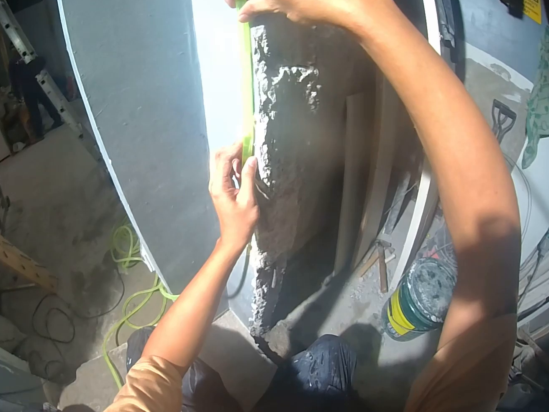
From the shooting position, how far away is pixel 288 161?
1.463 feet

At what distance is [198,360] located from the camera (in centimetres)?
57.9

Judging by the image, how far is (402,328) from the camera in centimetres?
89.4

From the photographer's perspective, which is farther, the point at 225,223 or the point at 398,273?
the point at 398,273

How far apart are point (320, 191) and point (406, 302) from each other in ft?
1.82

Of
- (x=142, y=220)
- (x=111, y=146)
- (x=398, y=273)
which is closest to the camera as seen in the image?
(x=111, y=146)

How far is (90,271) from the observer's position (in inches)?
47.30

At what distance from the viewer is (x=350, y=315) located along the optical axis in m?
1.08

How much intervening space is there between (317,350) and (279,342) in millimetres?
446

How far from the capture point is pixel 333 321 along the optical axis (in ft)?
3.50

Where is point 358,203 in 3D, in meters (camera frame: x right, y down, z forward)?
(0.340, -0.013, 0.994)

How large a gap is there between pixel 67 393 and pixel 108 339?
1.198 ft

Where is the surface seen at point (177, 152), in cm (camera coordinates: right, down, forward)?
(-17.4, -9.9, 43.6)

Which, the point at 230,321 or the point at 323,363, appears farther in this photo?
the point at 230,321

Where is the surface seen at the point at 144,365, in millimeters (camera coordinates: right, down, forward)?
(-199, 259, 317)

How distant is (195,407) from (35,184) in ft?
7.44

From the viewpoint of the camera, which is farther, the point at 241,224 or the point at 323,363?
the point at 323,363

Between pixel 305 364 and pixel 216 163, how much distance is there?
579 millimetres

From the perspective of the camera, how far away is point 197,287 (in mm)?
384

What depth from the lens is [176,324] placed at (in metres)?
0.37

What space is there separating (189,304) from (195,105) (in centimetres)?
33.9

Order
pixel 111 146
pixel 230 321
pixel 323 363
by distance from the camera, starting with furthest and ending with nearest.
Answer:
pixel 230 321
pixel 323 363
pixel 111 146

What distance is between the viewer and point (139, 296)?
1129 mm
